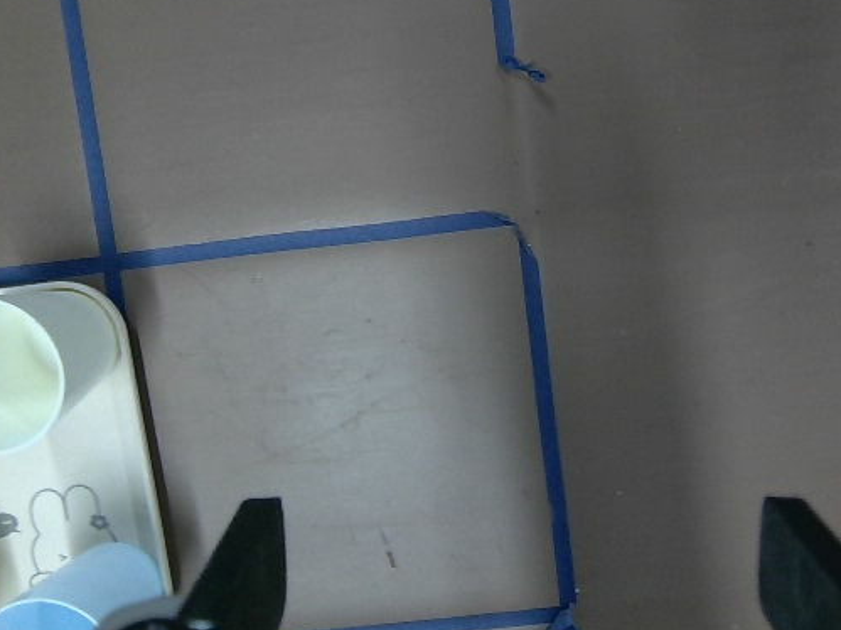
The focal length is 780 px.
From fingertips to the cup at column 14, row 357, what's the distance? Use m. Format: JSON -> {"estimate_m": 0.406}
